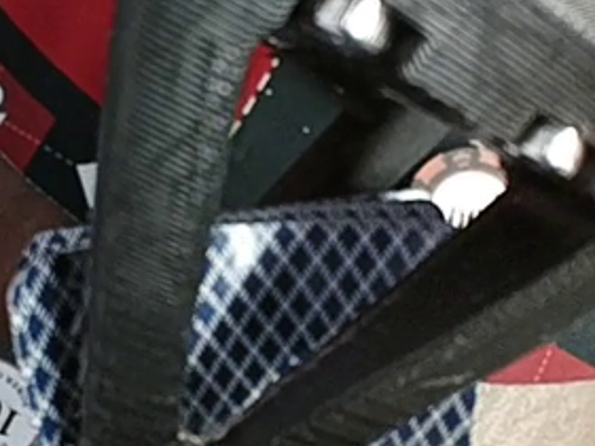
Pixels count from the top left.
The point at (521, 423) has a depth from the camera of 18.8 centimeters.
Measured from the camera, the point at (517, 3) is 4.8 centimeters away.
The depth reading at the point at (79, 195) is 17.6 centimeters.
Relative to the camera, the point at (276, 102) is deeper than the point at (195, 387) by 10.4 centimeters.
